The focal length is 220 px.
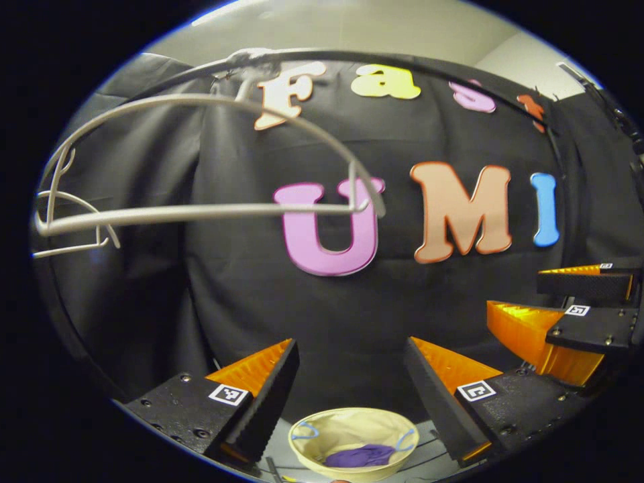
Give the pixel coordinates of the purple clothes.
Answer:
(359, 456)

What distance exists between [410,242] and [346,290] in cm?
21.7

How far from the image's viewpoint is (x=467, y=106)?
1.492 feet

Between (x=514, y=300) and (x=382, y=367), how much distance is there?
482mm

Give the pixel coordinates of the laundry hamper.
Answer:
[323,429]

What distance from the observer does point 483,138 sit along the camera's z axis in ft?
1.461

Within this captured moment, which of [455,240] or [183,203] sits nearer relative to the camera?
[455,240]

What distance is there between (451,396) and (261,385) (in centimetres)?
8.8

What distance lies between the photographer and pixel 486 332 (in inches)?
18.17

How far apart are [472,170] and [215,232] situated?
30.49 inches

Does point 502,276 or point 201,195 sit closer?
point 502,276

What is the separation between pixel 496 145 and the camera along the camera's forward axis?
43.6cm

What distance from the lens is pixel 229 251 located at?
0.606m

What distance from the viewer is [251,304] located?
60.6 centimetres

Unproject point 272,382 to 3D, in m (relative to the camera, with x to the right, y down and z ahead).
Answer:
(-0.028, 0.080, 0.085)

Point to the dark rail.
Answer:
(390, 60)

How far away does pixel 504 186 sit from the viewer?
0.428 m

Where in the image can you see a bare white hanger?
[202, 211]

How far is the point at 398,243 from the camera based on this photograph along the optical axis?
0.503m

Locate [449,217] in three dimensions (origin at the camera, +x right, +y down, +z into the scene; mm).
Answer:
(314, -69, 461)

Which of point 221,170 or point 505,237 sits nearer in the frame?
point 505,237
